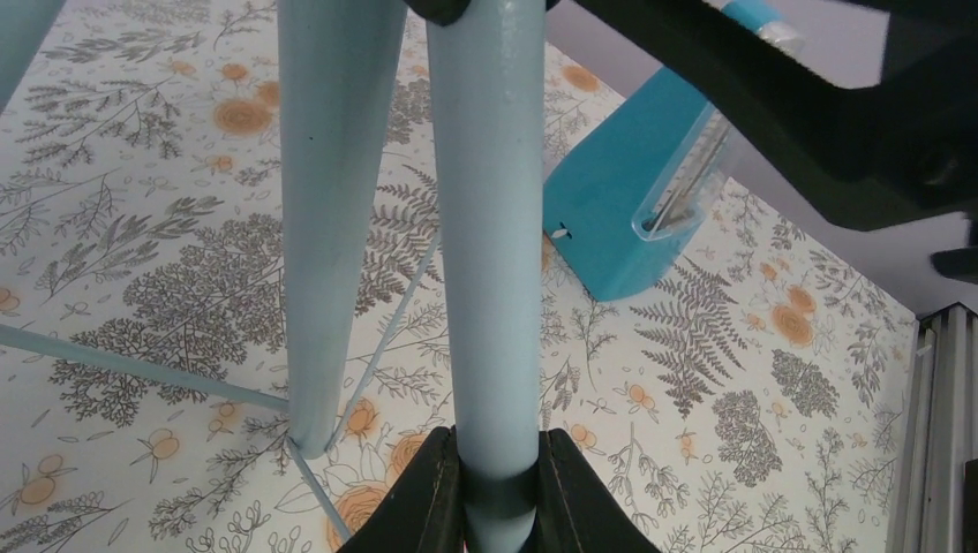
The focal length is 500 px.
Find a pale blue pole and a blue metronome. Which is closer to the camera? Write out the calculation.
Pale blue pole: at (487, 48), depth ≈ 5.3 cm
Blue metronome: at (633, 187), depth ≈ 33.2 cm
Depths: 5.3 < 33.2
Closer to the camera: pale blue pole
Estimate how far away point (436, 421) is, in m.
0.29
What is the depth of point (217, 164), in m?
0.34
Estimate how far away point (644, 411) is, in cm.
33.7
